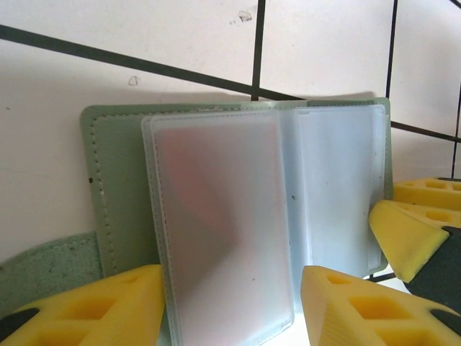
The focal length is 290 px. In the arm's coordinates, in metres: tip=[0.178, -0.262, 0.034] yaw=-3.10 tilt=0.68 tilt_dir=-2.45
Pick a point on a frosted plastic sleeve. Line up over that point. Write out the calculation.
Frosted plastic sleeve: at (217, 217)
Going straight down, the gripper lands at: (211, 263)
Error right in the picture ≈ 0.003 m
Error up in the picture ≈ 0.017 m
Picture right, in the arm's axes = (cos(yaw), sin(yaw)) = (cos(-3.10), sin(-3.10)) = (-0.999, -0.042)
Picture up, in the arm's axes = (-sin(yaw), cos(yaw)) = (0.042, -0.999)
Move = error right × picture right + error up × picture up = 0.003 × (-0.999, -0.042) + 0.017 × (0.042, -0.999) = (-0.002, -0.017) m
Goal = tip + move = (0.178, -0.262) + (-0.002, -0.017) = (0.176, -0.279) m
Distance to move = √((-0.002)² + (-0.017)²) = 0.017 m
Lined up to begin with (within 0.02 m)? 0.017 < 0.02, so yes
